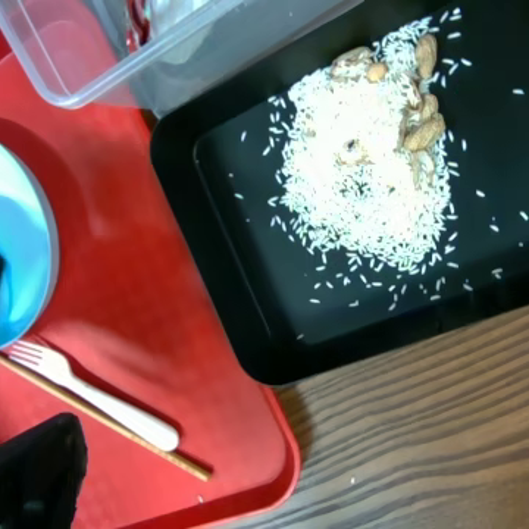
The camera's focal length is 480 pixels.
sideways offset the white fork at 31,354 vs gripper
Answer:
left: 23.6 cm
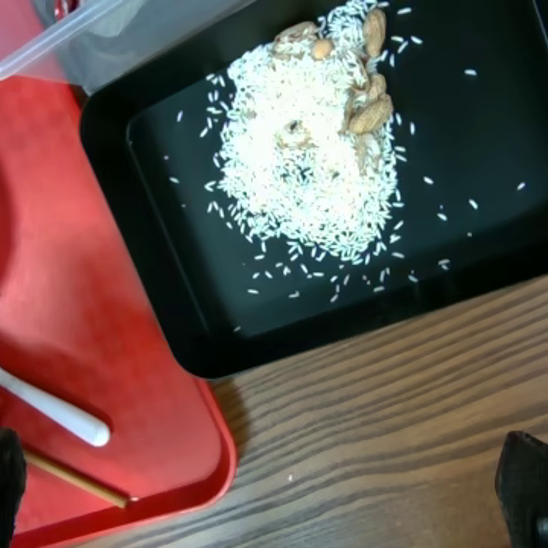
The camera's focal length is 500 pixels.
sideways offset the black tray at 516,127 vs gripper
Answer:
right: 14.0 cm
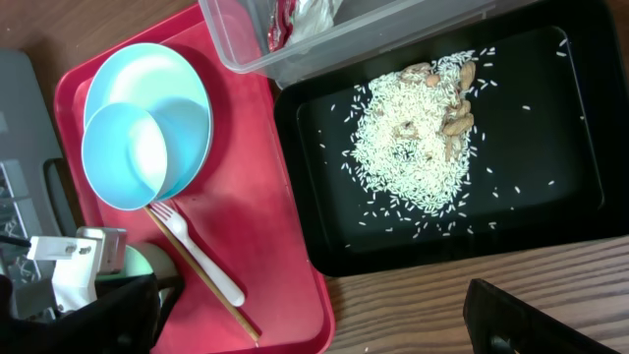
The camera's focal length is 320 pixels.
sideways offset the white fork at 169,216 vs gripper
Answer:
left: 17.5 cm
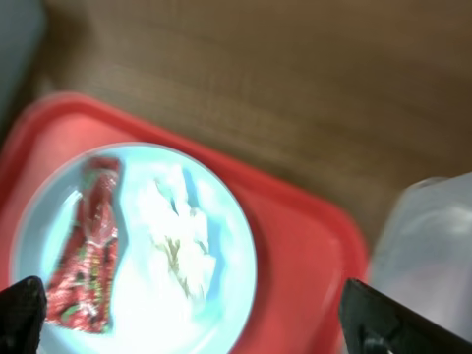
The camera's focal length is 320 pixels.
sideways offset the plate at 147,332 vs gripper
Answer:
left: 3.4 cm
